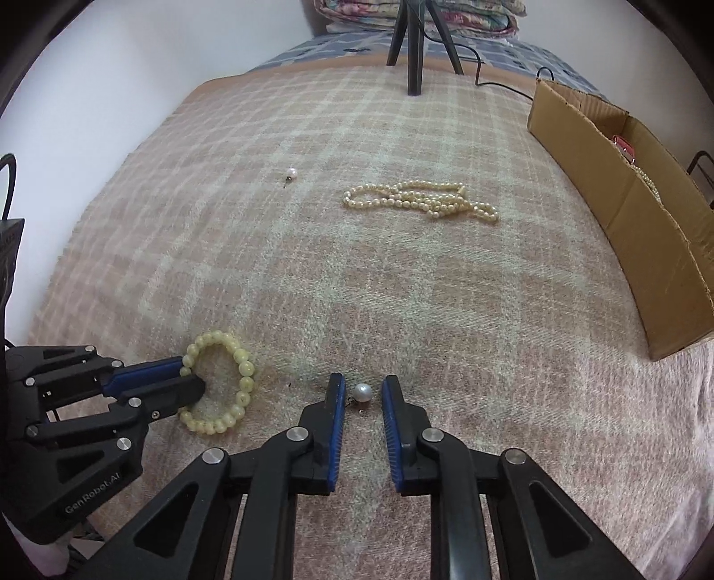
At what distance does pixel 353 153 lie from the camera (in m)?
0.193

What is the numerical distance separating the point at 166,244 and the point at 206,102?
382 millimetres

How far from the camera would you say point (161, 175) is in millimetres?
236

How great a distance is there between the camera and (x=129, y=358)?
145mm

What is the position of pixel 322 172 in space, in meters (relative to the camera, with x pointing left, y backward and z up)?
(0.027, -0.186, 0.103)

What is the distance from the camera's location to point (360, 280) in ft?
0.472

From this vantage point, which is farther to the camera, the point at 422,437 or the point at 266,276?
the point at 266,276

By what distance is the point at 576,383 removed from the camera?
0.106 metres

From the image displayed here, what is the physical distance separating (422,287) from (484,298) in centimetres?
3.3

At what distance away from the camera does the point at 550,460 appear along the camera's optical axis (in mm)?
94

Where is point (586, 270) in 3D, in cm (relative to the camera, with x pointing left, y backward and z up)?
(-14.4, -12.8, 2.5)

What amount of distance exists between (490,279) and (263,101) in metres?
0.370

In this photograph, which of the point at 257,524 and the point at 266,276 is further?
the point at 266,276

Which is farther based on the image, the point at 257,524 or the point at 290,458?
the point at 290,458

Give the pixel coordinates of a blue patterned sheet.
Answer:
[338,46]

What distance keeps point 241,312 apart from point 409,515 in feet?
0.446

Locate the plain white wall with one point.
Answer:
(147, 67)

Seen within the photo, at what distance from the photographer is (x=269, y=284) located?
5.90 inches

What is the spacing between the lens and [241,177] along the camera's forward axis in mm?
200
